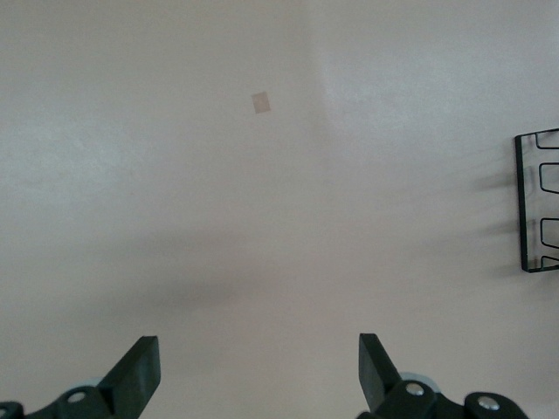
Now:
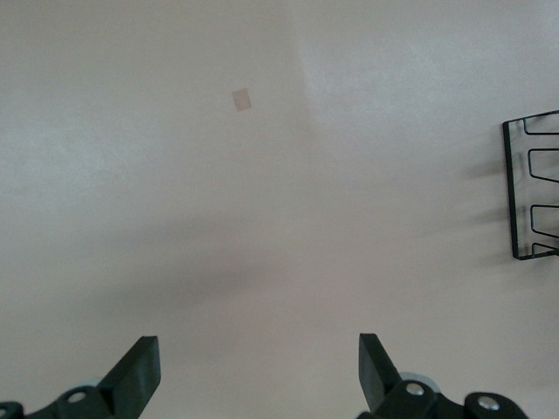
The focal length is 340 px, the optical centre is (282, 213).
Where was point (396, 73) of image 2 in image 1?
[413, 84]
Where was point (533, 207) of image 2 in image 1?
[543, 220]
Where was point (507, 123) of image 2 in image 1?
[520, 137]
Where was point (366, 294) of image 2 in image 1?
[375, 301]
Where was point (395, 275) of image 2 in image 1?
[405, 283]
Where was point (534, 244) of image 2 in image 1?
[543, 257]
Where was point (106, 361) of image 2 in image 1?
[108, 361]
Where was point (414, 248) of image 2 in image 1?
[425, 256]
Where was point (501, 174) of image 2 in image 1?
[512, 186]
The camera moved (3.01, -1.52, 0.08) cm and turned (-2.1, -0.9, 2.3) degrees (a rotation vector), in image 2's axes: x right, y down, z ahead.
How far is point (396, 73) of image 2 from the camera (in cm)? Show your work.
In image 1: (413, 84)
Lens distortion: small
Without the rotation = (413, 84) rotated by (2.1, 0.9, -2.3) degrees = (416, 63)
Shift in x = 416 - 396 = 20 px
Pixels from centre = 416 - 282 = 134 px
Depth = (focal length * move right - pixels from centre * move ahead) / shift = (340 * 3.01 - 134 * 0.08) / 20 = (1023.4 - 10.72) / 20 = 1012.68 / 20 = 50.6 cm
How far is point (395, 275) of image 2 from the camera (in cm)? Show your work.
In image 1: (405, 283)
Lens distortion: small
Without the rotation = (405, 283) rotated by (2.1, 0.9, -2.3) degrees = (413, 265)
Shift in x = 413 - 395 = 18 px
Pixels from centre = 413 - 282 = 131 px
Depth = (focal length * move right - pixels from centre * move ahead) / shift = (340 * 3.01 - 131 * 0.08) / 18 = (1023.4 - 10.48) / 18 = 1012.92 / 18 = 56.3 cm
